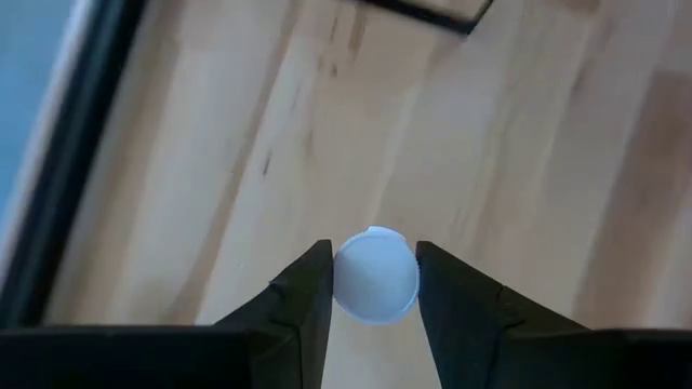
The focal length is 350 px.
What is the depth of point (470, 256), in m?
0.218
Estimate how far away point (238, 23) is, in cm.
22.5
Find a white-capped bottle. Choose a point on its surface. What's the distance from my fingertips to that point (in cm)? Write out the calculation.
Where the fingertips would meet: at (380, 258), depth ≈ 11.0 cm
White-capped bottle: at (376, 275), depth ≈ 9.5 cm
Ahead = object depth - fingertip depth = 9.5 - 11.0 = -1.5 cm
Right of the fingertips ≈ -0.2 cm
Down from the fingertips ≈ 0.2 cm
Total distance = √(ahead² + right² + down²) = √((-1.5)² + (-0.2)² + 0.2²) = 1.5 cm
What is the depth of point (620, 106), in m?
0.217
